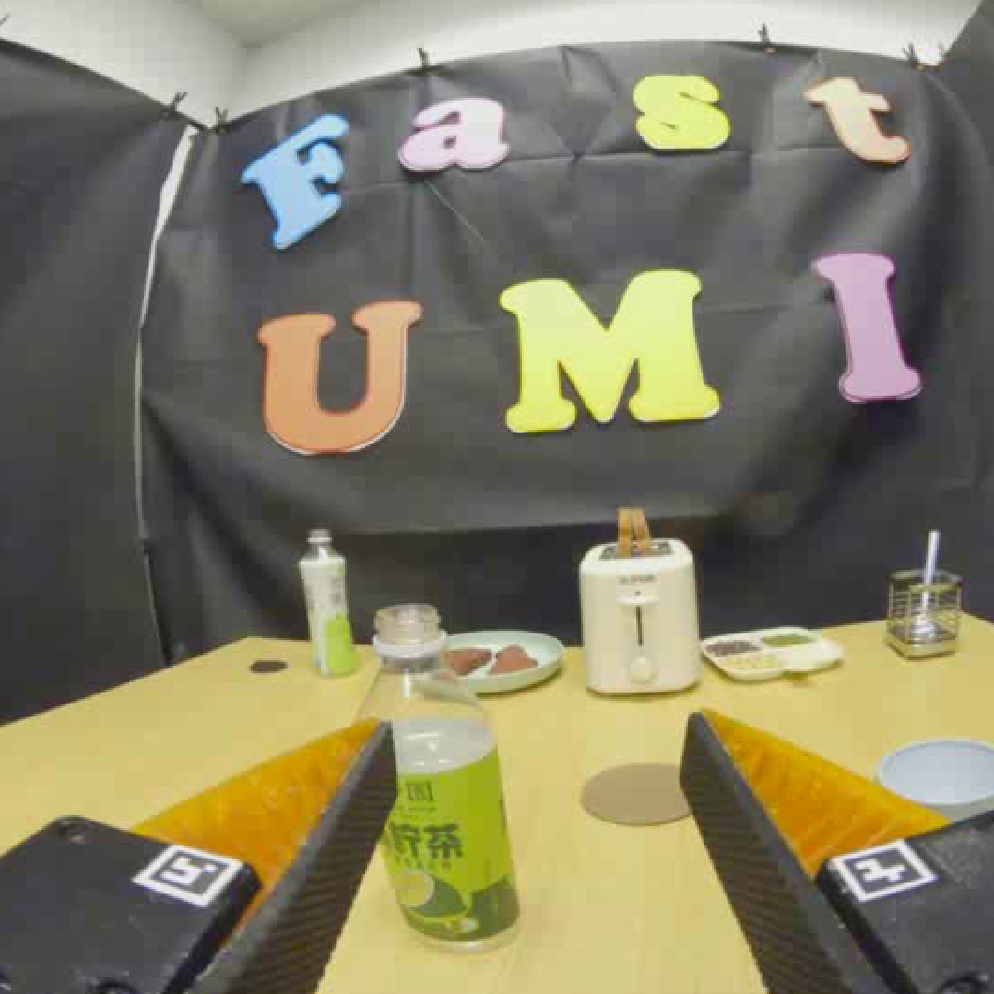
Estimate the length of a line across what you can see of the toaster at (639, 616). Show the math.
True span: about 11.6 cm
Endpoints: (581, 621), (695, 613)
Span in the image = sqrt((695 - 581)^2 + (621 - 613)^2) = 114 px
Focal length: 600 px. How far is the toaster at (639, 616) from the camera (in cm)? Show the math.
Depth = focal length * true span / span in the image = 600 * 11.6 / 114 = 61.1 cm
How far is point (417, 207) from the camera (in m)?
0.978
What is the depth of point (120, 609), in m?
0.823
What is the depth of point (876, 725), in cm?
41.1
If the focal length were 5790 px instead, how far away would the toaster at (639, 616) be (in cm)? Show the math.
Depth = focal length * true span / span in the image = 5790 * 11.6 / 114 = 589.2 cm
